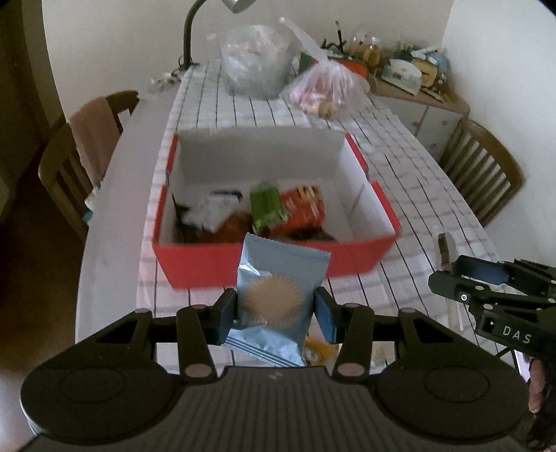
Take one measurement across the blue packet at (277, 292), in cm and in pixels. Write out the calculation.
Actual size ≈ 7.1 cm
Edge pixels: (262, 359), (288, 243)
Apparent size = sqrt((288 - 262)^2 + (359 - 243)^2) = 119 px
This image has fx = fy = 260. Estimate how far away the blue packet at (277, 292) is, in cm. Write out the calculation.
Depth = focal length * actual size / apparent size = 260 * 7.1 / 119 = 15.5 cm
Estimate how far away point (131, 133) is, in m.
0.544
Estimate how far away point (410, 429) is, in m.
0.036
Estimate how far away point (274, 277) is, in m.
0.149
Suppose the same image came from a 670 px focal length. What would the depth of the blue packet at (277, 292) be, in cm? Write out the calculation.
Depth = focal length * actual size / apparent size = 670 * 7.1 / 119 = 40.0 cm
